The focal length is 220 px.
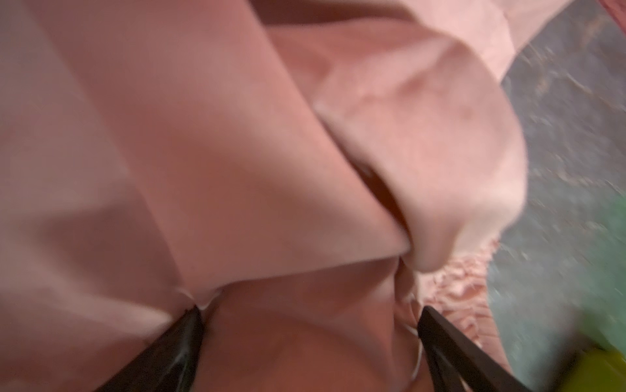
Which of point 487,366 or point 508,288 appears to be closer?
point 487,366

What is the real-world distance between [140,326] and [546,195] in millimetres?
283

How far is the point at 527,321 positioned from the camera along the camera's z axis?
184mm

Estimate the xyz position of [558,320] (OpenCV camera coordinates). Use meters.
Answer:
(0.227, 0.107, 0.201)

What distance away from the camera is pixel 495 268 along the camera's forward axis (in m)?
0.165

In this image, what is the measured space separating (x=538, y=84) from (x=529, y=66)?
16 millimetres

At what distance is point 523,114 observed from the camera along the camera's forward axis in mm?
163

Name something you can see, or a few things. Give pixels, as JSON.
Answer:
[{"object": "pink shorts", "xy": [202, 152]}]

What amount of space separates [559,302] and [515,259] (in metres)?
0.082

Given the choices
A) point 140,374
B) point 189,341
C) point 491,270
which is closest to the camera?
point 140,374

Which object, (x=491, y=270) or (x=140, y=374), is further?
(x=491, y=270)

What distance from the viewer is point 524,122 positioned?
164 mm

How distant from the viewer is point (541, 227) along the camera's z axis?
0.595 ft

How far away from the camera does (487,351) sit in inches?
6.30

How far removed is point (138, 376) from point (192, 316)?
0.084 feet

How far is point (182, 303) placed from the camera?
0.092 meters

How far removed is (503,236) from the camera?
0.543 feet

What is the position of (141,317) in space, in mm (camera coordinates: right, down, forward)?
(-68, 46, 89)
